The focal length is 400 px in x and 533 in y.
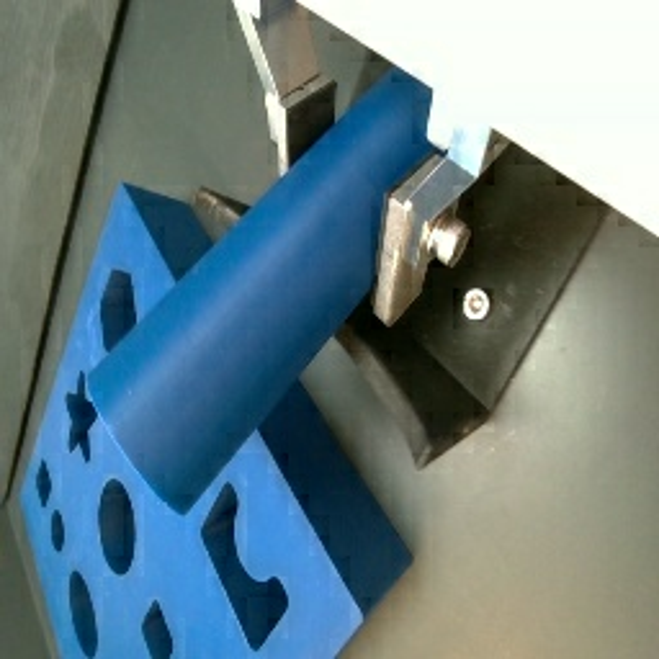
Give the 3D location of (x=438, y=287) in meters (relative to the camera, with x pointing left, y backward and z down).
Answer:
(-0.051, -0.175, -0.015)

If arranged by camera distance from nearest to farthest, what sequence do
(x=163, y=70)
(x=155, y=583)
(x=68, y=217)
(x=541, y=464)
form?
(x=541, y=464), (x=155, y=583), (x=163, y=70), (x=68, y=217)

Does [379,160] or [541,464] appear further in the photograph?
[541,464]

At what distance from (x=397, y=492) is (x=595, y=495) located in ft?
0.261

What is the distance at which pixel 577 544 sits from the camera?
150mm

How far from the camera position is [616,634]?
0.468 feet

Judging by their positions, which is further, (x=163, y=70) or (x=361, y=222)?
(x=163, y=70)

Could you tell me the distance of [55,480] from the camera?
0.291m

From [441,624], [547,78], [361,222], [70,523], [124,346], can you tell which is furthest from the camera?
[70,523]

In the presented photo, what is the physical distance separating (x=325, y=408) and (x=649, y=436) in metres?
0.136

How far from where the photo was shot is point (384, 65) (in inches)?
7.49

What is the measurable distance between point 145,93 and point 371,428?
27.0 cm

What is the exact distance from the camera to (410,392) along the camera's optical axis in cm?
12.8

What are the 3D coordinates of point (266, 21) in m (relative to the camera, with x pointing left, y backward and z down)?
(0.017, -0.121, -0.070)

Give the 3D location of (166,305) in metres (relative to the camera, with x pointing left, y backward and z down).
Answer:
(0.041, -0.106, -0.005)

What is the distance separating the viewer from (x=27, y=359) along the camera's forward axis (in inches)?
16.33

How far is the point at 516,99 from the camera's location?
0.067 m

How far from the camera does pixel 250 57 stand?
0.252 metres

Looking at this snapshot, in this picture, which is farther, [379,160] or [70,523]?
[70,523]

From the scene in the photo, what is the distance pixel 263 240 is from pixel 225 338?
26mm

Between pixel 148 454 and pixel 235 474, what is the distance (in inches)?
3.65

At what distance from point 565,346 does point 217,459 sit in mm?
131

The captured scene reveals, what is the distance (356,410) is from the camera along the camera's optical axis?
205 millimetres
